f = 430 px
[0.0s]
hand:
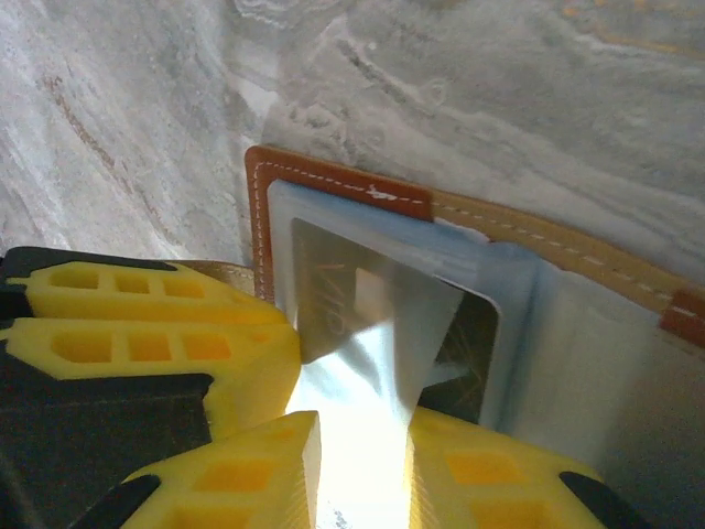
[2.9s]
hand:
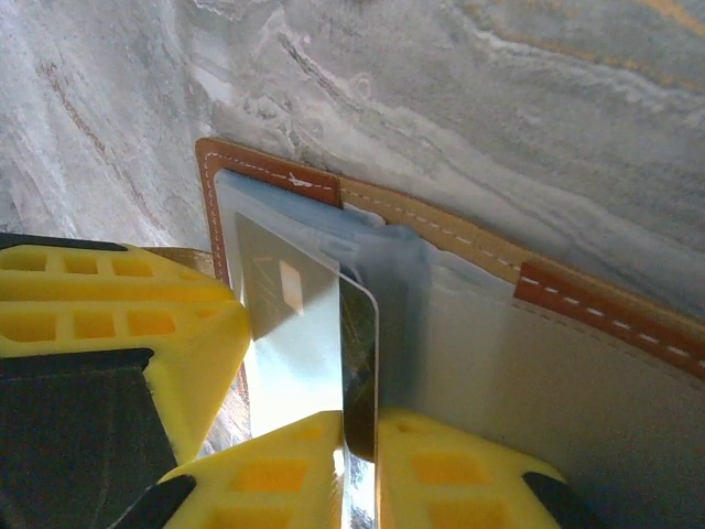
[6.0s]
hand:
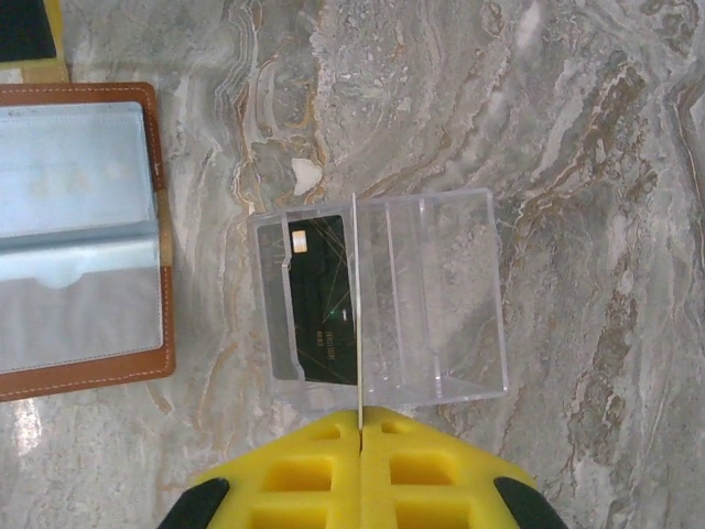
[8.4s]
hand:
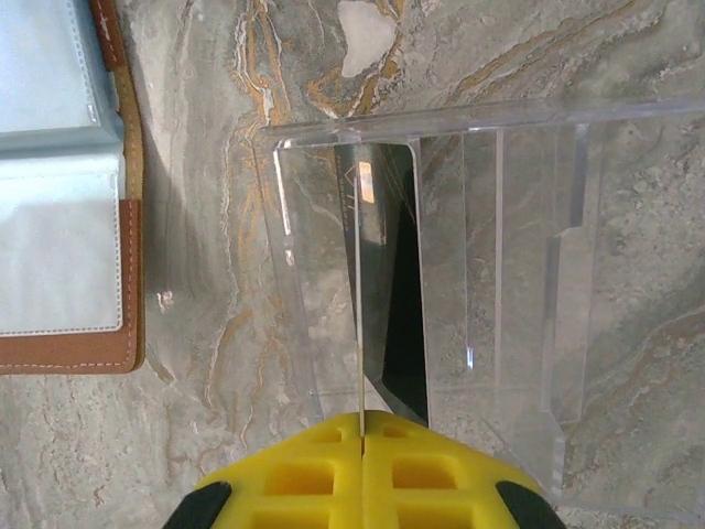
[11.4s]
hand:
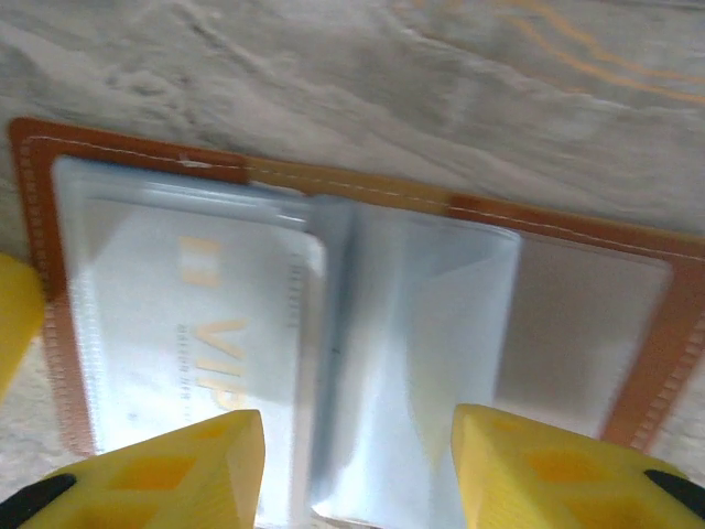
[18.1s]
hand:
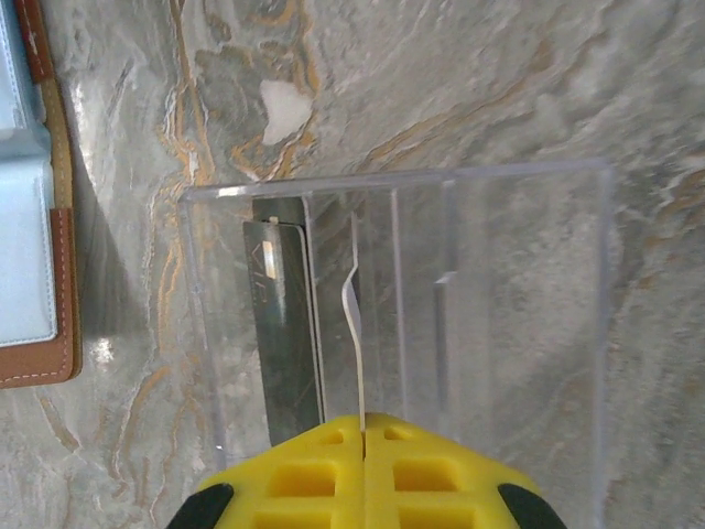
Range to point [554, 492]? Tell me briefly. 17.5cm.
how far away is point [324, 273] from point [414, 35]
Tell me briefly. About 8.8cm, straight-line.
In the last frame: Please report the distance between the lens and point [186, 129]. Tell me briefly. Estimated at 14.9cm.
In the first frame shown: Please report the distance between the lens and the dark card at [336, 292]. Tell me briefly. Close to 9.6cm.
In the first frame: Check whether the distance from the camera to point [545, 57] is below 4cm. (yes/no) No.
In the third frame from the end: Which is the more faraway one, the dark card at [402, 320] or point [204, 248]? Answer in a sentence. The more distant is point [204, 248].
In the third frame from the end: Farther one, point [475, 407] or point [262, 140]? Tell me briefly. Point [475, 407], I'd say.
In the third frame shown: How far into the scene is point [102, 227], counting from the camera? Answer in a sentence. Point [102, 227] sits about 21.5cm away.
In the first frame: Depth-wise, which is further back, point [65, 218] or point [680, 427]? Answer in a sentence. I'd go with point [65, 218].
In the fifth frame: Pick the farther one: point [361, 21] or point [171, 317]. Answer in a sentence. It would be point [171, 317].
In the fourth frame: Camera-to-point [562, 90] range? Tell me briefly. 13.3cm.
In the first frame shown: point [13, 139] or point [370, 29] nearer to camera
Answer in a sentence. That would be point [370, 29].
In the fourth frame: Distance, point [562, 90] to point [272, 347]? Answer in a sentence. It comes to 13.7cm.
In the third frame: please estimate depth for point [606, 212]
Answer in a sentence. It's 29.5cm away.
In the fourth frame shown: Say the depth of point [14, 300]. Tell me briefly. Close to 14.3cm.
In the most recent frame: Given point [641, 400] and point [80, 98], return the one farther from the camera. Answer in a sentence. It's point [641, 400].
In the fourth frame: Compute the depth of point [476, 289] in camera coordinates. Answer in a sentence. I'd say 15.8cm.
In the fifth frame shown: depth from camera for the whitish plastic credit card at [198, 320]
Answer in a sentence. It's roughly 10.2cm from the lens.
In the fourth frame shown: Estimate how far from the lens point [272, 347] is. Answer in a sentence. It's roughly 17.3cm from the lens.
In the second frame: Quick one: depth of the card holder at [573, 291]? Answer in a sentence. I'd estimate 6.3cm.
